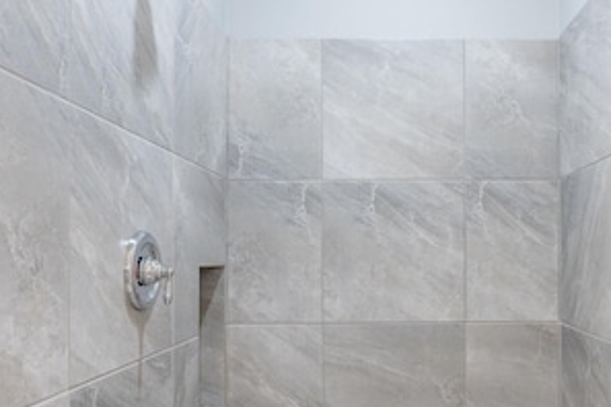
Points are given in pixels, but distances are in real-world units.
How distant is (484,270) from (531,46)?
2.42 feet

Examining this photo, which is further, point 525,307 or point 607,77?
point 525,307

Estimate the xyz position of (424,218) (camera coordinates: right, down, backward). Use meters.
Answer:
(0.38, 0.05, -2.25)

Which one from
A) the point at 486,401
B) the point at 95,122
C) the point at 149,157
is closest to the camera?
the point at 95,122

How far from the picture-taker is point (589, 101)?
1885mm

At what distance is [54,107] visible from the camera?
1.16 metres

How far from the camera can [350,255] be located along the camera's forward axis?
2.27 m

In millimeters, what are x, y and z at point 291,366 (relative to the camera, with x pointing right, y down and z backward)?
(-41, 518, -2266)

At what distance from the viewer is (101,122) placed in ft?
4.41

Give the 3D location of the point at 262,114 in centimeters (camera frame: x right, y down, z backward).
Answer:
(-13, -28, -236)

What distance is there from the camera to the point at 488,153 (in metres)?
2.25

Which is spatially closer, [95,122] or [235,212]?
[95,122]

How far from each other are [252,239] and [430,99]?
0.72 metres

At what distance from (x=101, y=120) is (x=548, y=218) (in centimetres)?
143

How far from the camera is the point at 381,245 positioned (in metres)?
2.26

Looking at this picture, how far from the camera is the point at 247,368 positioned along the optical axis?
2.27 m

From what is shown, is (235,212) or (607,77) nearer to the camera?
(607,77)

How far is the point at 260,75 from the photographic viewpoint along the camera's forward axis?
7.77 feet

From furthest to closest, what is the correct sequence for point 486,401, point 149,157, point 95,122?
1. point 486,401
2. point 149,157
3. point 95,122

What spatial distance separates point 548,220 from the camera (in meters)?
2.21

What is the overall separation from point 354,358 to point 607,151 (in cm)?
101

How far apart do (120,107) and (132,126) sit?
7 centimetres

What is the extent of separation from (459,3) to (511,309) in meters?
1.00
